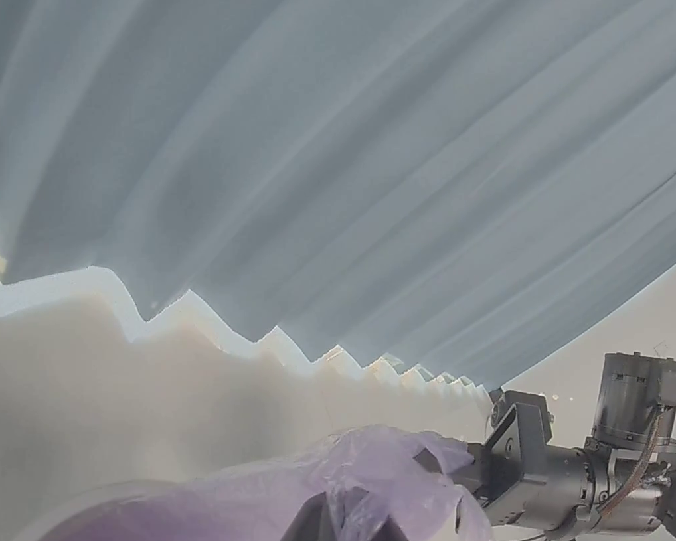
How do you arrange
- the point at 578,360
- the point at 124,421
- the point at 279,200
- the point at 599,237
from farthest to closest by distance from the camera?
the point at 578,360 > the point at 599,237 > the point at 279,200 > the point at 124,421

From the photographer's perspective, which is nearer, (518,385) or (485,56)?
(485,56)

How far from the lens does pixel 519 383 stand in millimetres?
1784

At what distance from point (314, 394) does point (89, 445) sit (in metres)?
0.502

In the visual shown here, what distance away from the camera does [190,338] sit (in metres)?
0.602

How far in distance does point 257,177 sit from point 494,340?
102.3cm

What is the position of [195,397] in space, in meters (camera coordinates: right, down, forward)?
(-0.240, 0.207, 0.524)

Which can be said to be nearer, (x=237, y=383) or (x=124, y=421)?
(x=124, y=421)

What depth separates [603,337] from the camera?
154.3 cm

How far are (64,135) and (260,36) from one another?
0.237 meters

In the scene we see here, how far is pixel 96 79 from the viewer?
25.9 centimetres

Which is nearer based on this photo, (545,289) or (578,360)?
(545,289)

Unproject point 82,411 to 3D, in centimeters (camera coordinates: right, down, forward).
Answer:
(-34.2, 17.7, 36.6)

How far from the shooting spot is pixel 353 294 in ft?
2.358

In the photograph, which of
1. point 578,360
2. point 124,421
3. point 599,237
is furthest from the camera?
point 578,360

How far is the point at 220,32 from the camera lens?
0.324 meters

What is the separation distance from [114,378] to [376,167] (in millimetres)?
503

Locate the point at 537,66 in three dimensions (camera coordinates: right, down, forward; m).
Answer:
(0.286, -0.305, 0.427)

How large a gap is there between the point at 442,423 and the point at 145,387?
1051 mm

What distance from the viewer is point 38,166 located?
0.284m

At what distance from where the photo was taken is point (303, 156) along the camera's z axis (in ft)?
1.365

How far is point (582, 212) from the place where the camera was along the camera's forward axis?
29.56 inches

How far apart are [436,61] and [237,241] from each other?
420 millimetres
